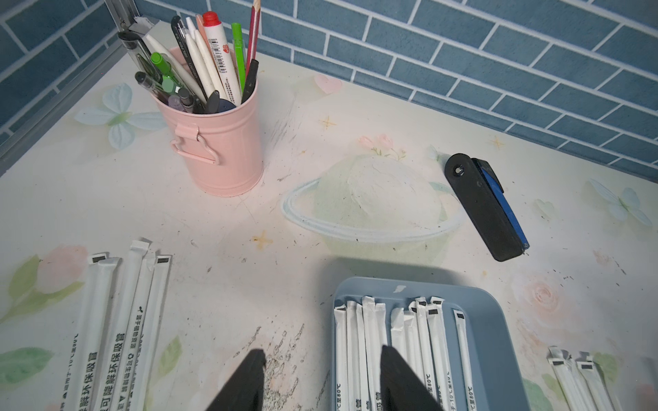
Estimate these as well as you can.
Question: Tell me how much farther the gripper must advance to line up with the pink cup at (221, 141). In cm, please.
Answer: 16.2 cm

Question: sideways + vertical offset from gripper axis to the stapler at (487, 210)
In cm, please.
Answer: 23.5 cm to the right, then 4.7 cm down

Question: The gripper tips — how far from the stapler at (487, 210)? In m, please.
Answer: 0.334 m

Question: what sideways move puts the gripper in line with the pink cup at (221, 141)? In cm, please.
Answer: 9.4 cm to the left

